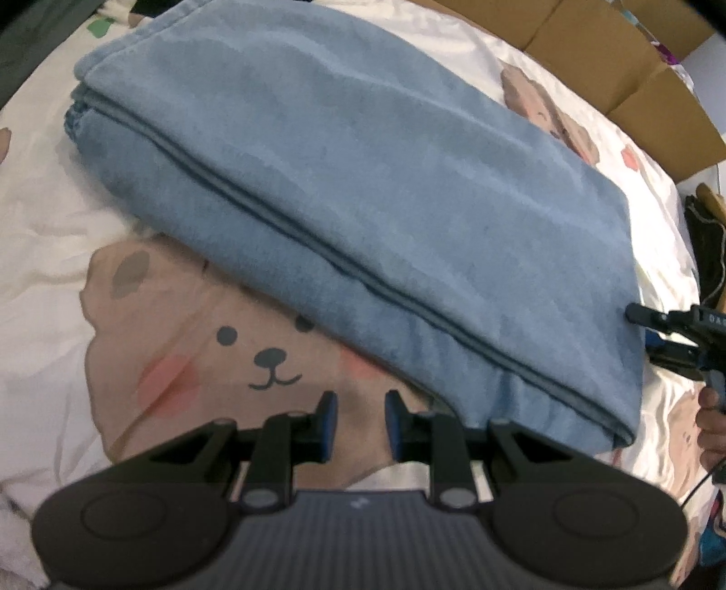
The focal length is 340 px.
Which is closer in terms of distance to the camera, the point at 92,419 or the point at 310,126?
the point at 92,419

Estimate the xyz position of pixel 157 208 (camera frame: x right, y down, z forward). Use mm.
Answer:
(-123, -67, 165)

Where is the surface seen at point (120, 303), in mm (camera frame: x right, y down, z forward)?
(-140, -10, 157)

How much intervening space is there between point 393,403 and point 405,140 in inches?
8.14

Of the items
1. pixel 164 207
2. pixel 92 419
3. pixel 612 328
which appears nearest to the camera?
pixel 92 419

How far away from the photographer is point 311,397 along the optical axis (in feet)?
0.61

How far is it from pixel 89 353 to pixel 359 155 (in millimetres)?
216

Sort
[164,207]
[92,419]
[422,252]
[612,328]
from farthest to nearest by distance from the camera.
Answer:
1. [612,328]
2. [422,252]
3. [164,207]
4. [92,419]

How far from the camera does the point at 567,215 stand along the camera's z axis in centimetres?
27.9

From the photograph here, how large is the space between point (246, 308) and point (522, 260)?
0.668 feet

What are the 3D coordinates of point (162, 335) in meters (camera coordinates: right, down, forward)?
(-0.112, 0.008, 0.163)

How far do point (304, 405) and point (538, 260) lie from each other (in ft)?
0.69

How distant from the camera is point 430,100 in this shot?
25.0 centimetres

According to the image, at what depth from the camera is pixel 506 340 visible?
21.5 cm

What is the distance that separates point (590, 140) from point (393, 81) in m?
0.33

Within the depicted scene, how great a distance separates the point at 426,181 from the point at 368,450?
190 mm

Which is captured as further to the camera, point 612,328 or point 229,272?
point 612,328

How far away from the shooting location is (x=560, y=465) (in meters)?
0.06

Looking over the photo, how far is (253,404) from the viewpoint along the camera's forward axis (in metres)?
0.17

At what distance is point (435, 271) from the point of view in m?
0.21

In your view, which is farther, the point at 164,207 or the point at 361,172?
the point at 361,172

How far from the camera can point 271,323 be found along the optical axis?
0.19 metres

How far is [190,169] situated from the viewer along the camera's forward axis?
169mm
